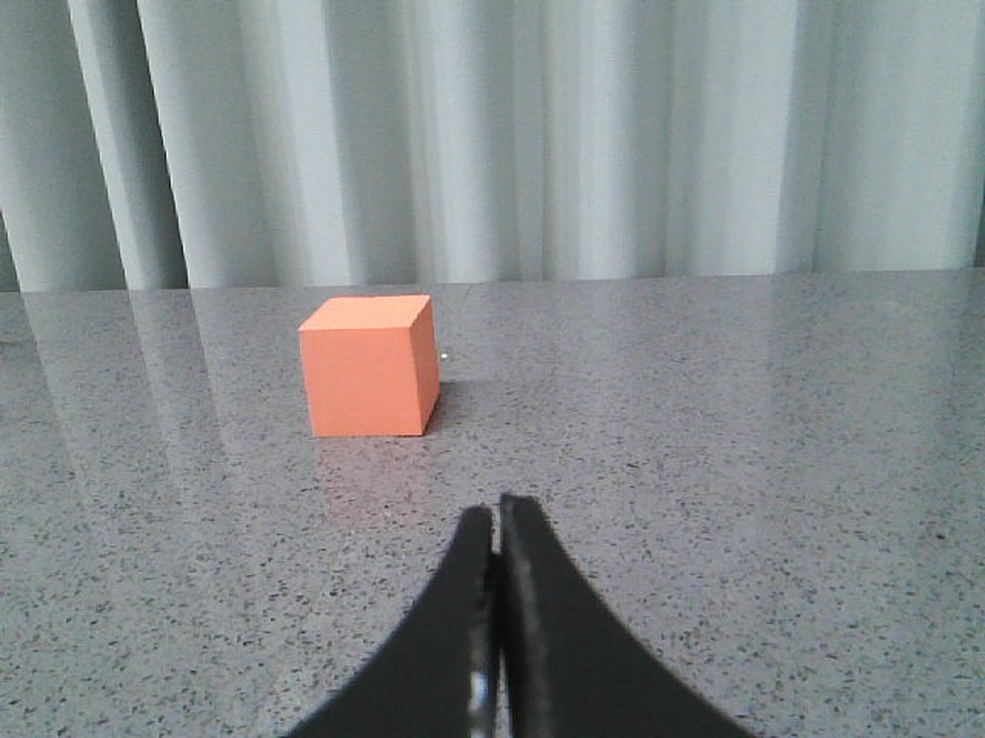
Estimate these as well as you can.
(1) Find the left/right offset of the orange cube located at (367,346) relative to the tips of the gripper.
[1] right: 67 millimetres
[2] left: 67 millimetres
Solution: [2] left: 67 millimetres
(2) How far does the arm still need to advance before the fingertips are even with the orange cube located at (367,346)?
[1] 675 millimetres
[2] 426 millimetres
[3] 169 millimetres
[4] 269 millimetres
Solution: [4] 269 millimetres
